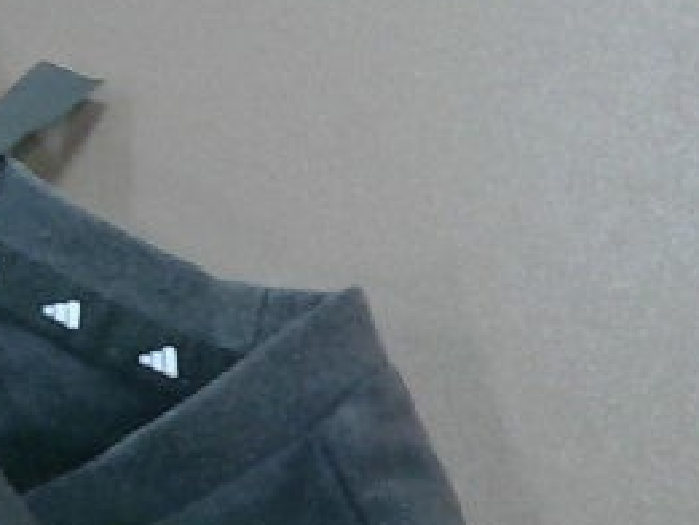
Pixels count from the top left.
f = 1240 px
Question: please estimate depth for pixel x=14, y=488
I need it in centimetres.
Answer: 19.7

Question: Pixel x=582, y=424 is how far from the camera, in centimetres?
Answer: 19.7

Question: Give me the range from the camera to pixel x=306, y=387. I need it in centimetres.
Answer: 19.1

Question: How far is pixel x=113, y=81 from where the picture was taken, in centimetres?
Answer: 26.1

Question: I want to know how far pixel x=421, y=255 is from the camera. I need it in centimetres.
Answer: 22.2

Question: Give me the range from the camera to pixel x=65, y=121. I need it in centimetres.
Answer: 25.8

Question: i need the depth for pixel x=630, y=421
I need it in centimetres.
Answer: 19.6

